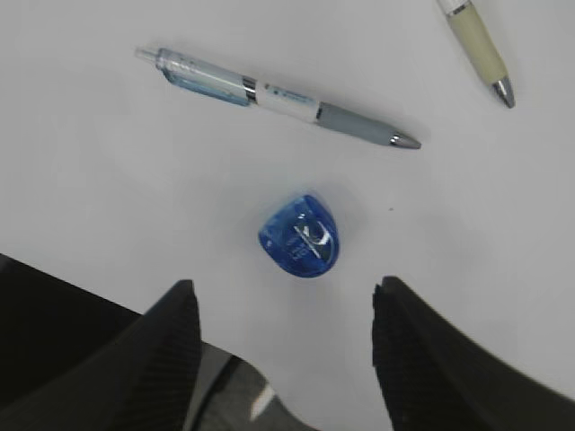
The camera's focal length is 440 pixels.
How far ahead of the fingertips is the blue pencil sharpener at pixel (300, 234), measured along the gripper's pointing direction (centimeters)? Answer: 10.1
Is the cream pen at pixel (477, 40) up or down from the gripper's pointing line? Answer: up
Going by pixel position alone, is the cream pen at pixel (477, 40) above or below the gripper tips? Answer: Above
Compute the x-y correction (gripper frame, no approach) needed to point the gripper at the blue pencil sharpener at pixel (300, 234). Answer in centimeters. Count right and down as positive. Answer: (1.0, 3.9)
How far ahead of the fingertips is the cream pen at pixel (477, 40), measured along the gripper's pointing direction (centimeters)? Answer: 11.7
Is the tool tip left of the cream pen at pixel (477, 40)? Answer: Yes
